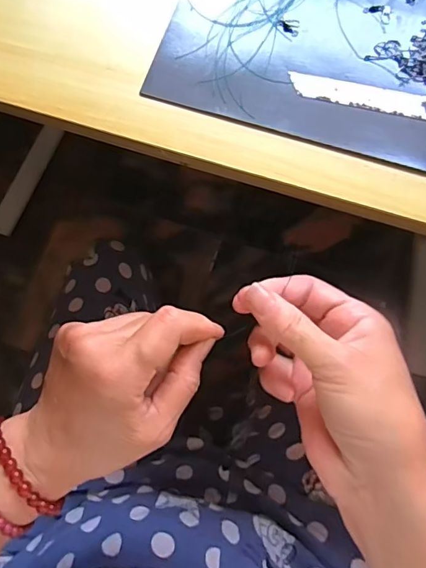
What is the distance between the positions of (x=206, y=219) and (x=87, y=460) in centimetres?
92.4

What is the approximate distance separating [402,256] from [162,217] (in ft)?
1.898

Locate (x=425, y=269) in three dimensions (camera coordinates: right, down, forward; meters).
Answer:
(0.478, -0.042, 1.106)

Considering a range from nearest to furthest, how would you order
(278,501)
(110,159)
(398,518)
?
(398,518)
(278,501)
(110,159)

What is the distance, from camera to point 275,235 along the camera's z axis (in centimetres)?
114.1

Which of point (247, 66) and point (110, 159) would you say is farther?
point (110, 159)

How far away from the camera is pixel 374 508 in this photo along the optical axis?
0.846ft

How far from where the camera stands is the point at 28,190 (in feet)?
3.567

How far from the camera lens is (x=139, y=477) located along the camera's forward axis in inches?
19.02

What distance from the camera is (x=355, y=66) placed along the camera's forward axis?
0.997ft

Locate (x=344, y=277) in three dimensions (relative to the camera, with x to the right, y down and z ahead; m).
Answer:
(0.311, -0.023, 1.150)

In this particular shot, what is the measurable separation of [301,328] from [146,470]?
297 millimetres

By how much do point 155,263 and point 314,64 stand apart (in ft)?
2.940

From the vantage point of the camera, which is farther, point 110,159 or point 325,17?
point 110,159

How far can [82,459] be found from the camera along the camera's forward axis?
0.910 ft

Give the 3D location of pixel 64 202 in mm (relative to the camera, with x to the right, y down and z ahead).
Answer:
(-362, -199, 1066)

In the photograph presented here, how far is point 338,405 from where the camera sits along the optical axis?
25.5 centimetres

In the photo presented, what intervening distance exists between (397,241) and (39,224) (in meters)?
0.848

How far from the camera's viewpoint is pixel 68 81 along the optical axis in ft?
0.957

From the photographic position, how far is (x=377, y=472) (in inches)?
9.92

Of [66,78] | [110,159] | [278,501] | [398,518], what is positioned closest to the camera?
[398,518]

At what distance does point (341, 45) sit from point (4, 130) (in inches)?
39.74

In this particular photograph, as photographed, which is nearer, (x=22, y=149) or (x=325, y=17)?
(x=325, y=17)
